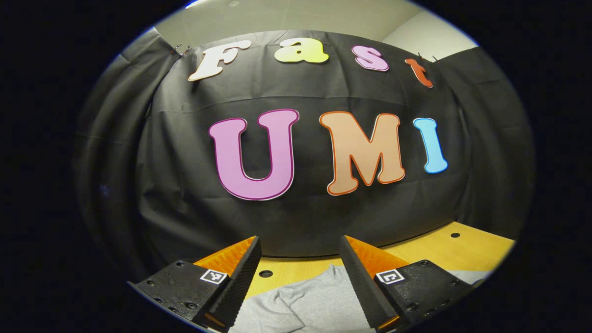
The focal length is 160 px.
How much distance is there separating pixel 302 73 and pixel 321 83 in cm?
9.0

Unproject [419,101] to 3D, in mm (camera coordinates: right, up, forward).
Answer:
(580, 356, 513)

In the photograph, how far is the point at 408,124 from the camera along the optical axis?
50.8 cm

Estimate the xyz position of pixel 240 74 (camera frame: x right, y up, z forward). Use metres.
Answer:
(-0.230, 0.427, 0.511)

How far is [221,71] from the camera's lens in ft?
1.659

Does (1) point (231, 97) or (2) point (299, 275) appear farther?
(1) point (231, 97)

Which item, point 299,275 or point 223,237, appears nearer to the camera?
point 299,275

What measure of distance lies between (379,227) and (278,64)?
0.839 meters

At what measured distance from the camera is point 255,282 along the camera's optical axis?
14.71 inches

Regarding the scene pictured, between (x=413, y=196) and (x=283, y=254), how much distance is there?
0.574 meters

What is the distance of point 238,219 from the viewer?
1.641 feet

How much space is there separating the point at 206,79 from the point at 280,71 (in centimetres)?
32.1

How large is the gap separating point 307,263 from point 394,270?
22.36 inches

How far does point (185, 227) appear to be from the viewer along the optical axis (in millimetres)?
466

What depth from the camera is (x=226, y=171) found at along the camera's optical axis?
488 millimetres

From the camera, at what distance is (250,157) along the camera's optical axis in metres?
0.491

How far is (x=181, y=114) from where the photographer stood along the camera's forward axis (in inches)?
18.93

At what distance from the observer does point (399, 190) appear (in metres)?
0.493

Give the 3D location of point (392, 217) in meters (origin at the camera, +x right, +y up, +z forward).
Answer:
(0.370, -0.220, 0.490)

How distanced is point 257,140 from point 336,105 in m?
0.303
